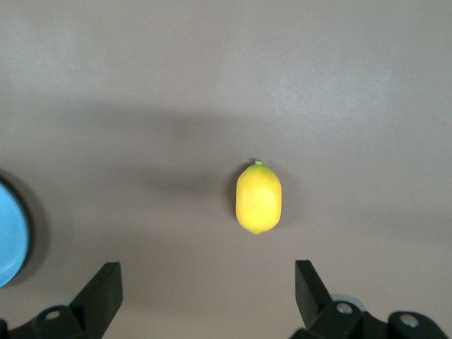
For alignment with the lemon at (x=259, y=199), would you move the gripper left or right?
Right

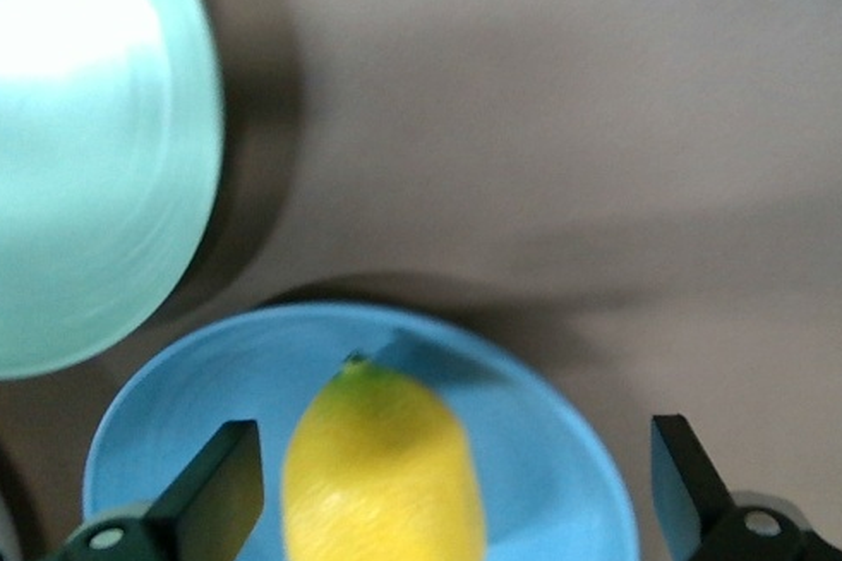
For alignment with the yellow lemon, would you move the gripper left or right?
Left

